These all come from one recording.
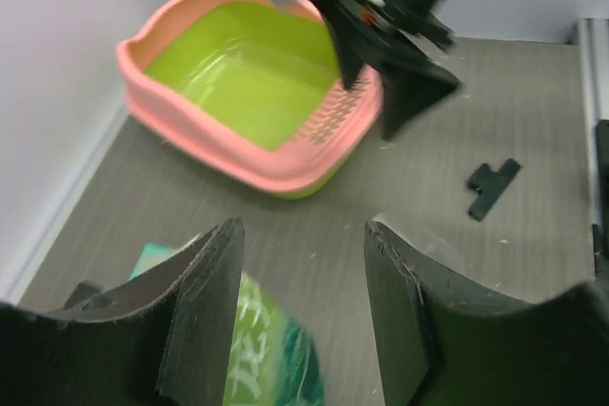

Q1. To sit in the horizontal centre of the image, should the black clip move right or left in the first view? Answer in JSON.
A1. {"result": "left"}

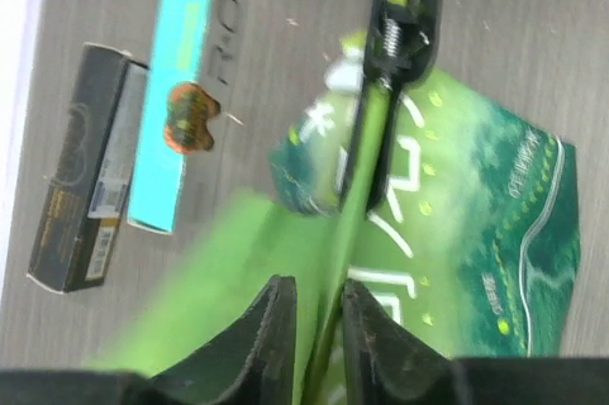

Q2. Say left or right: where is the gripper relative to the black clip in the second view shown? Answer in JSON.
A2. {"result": "left"}

